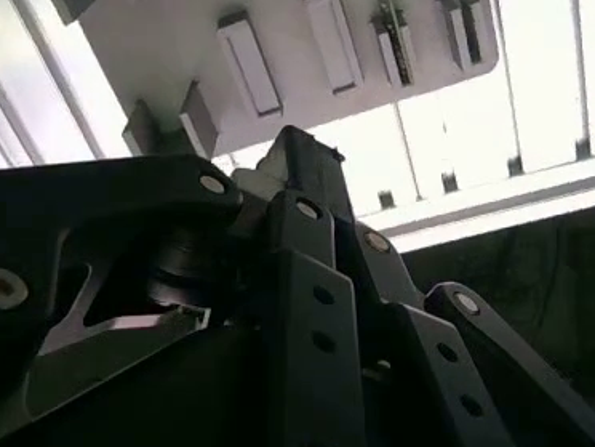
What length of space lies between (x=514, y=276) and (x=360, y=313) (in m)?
1.400

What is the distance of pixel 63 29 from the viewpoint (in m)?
0.336

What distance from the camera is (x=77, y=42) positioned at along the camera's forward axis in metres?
0.340

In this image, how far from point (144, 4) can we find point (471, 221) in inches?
9.36

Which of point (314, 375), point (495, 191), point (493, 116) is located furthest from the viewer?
point (495, 191)

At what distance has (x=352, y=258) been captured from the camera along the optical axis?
12.6cm

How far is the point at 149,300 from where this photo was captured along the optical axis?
110 mm

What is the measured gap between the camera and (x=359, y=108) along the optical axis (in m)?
0.356

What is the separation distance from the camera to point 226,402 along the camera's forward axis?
0.079 meters

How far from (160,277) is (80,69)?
0.276 meters

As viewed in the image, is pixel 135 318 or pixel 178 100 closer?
pixel 135 318

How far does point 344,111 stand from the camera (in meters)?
0.357

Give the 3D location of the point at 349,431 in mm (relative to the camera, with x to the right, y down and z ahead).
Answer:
(6, 24, 74)

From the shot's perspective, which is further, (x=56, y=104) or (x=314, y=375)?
(x=56, y=104)

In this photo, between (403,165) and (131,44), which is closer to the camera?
(131,44)

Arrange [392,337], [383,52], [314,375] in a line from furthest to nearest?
1. [383,52]
2. [392,337]
3. [314,375]

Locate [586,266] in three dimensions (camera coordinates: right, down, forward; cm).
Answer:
(62.9, 9.3, 142.2)

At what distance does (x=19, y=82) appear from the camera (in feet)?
1.160

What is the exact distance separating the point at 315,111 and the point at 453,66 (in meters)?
0.078

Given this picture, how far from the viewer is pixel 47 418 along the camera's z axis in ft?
0.216

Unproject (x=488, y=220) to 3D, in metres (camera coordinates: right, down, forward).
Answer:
(0.121, -0.002, 0.409)

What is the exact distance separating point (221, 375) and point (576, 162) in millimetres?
360

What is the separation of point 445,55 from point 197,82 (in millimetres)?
135
